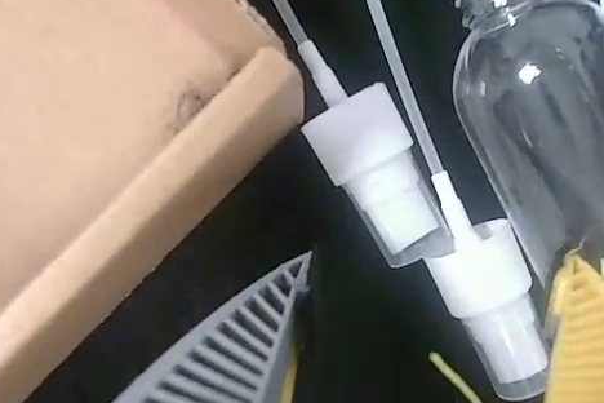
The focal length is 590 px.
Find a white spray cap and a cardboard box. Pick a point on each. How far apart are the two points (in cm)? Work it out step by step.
White spray cap: at (482, 275), depth ≈ 15.5 cm
Cardboard box: at (143, 88), depth ≈ 16.3 cm
Offset across the image ≈ 10.5 cm
Depth offset = 16.3 - 15.5 = 0.8 cm
Total distance = √(offset across the image² + depth offset²) = √(10.5² + 0.8²) = 10.5 cm
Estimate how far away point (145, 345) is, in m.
0.159
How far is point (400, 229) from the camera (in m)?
0.155
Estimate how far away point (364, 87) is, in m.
0.171
